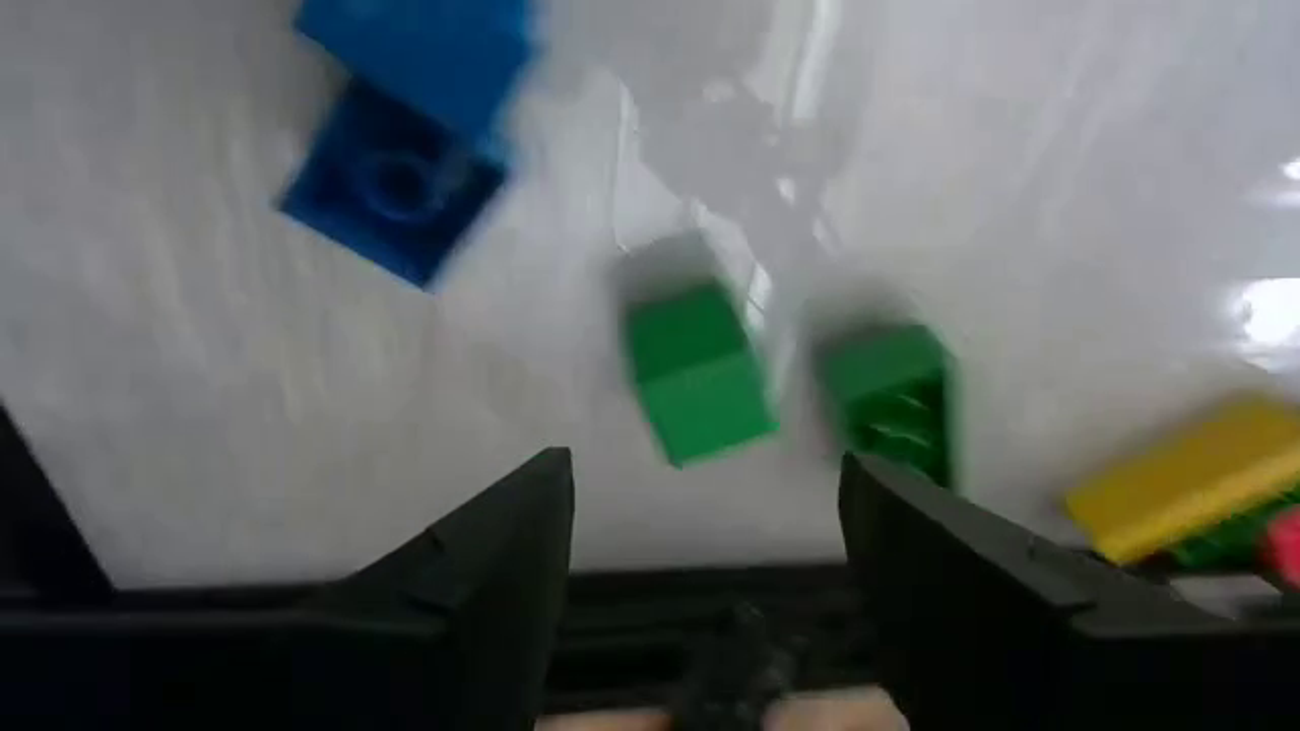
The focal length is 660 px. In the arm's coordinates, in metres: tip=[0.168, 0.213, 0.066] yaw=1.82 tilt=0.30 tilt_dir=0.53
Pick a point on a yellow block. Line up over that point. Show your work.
Yellow block: pixel (1191, 478)
Going straight down, the gripper lands at: (668, 273)
Offset right in the picture ≈ 0.186 m
Offset up in the picture ≈ -0.085 m
Picture right, in the arm's axes = (cos(yaw), sin(yaw)) = (cos(1.82), sin(1.82)) = (-0.247, 0.969)
Picture up, in the arm's axes = (-sin(yaw), cos(yaw)) = (-0.969, -0.247)
Move = offset right * picture right + offset up * picture up = 0.186 * (-0.247, 0.969) + (-0.085) * (-0.969, -0.247) = (0.036, 0.201) m
New position = tip + move = (0.168, 0.213) + (0.036, 0.201) = (0.204, 0.414) m
Length of the move = sqrt(0.036^2 + 0.201^2) = 0.204 m
Lined up before the move (within 0.02 m)? 0.204 >= 0.02, so no
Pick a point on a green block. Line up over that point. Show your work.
Green block: pixel (697, 396)
Going straight down, the gripper lands at: (668, 273)
Offset right in the picture ≈ 0.004 m
Offset up in the picture ≈ -0.017 m
Picture right, in the arm's axes = (cos(yaw), sin(yaw)) = (cos(1.82), sin(1.82)) = (-0.247, 0.969)
Picture up, in the arm's axes = (-sin(yaw), cos(yaw)) = (-0.969, -0.247)
Move = offset right * picture right + offset up * picture up = 0.004 * (-0.247, 0.969) + (-0.017) * (-0.969, -0.247) = (0.015, 0.008) m
New position = tip + move = (0.168, 0.213) + (0.015, 0.008) = (0.183, 0.221) m
Length of the move = sqrt(0.015^2 + 0.008^2) = 0.017 m
Lined up before the move (within 0.02 m)? 0.017 < 0.02, so yes
